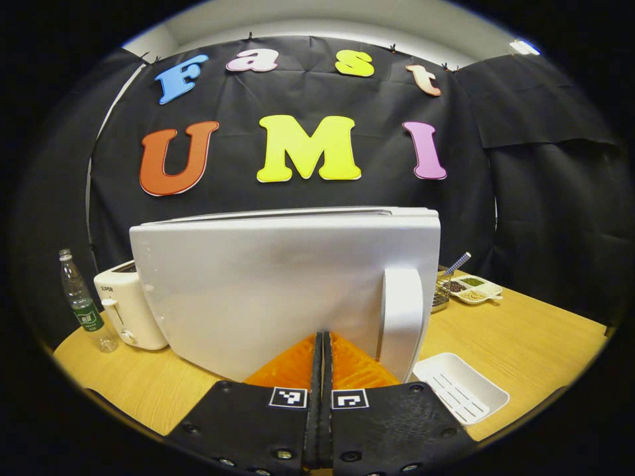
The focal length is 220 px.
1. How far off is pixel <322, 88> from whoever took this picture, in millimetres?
Around 621 millimetres.
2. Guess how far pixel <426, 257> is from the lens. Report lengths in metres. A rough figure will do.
Around 0.11 metres.
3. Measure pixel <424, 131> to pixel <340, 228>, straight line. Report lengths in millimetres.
Around 825 millimetres.
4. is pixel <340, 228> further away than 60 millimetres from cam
Yep.
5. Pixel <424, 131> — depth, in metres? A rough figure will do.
Around 0.66 metres.
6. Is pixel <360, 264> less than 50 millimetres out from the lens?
Nope.
